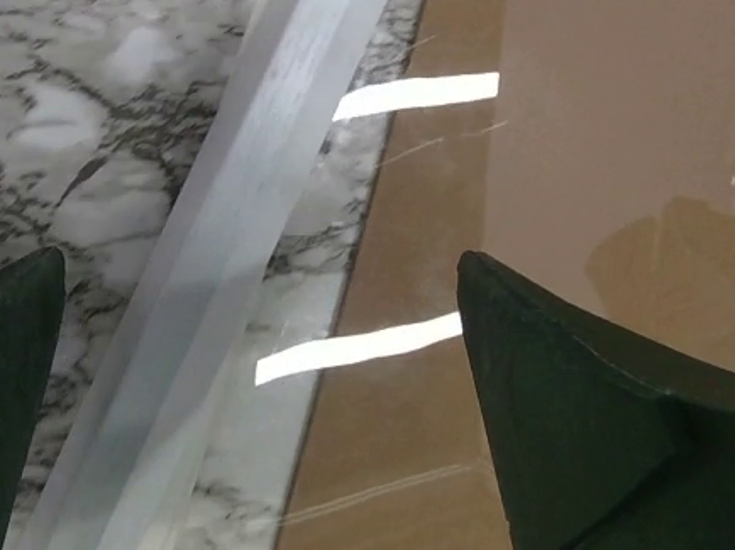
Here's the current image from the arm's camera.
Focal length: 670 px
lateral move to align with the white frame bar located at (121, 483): 0.036 meters to the left.
